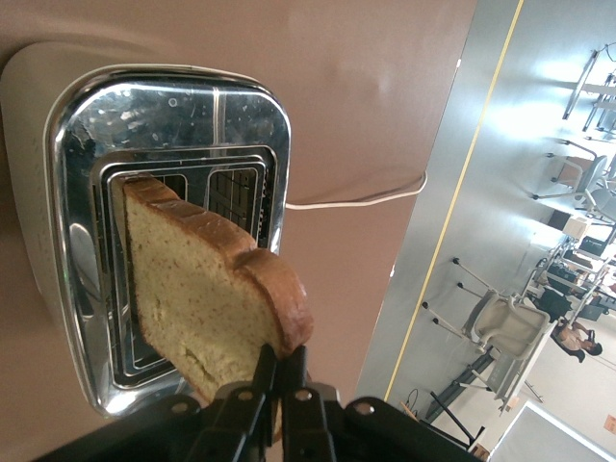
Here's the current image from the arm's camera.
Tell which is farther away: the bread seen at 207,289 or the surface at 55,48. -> the surface at 55,48
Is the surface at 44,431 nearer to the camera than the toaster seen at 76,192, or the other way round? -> the toaster seen at 76,192
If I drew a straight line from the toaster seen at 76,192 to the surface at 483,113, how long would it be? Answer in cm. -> 302.6 cm
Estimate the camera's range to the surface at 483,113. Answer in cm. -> 273.1 cm
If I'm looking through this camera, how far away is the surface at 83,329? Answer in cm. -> 22.2 cm
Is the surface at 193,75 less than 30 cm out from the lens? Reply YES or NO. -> YES
